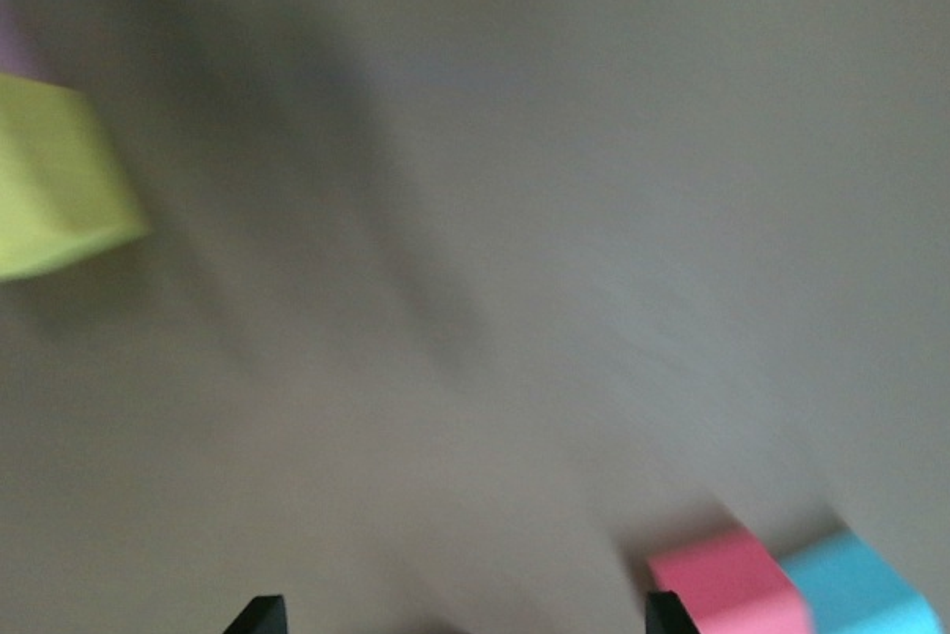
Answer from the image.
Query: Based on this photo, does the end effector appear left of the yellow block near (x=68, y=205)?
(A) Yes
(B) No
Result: (B) No
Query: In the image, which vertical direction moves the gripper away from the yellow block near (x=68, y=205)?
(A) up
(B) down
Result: (B) down
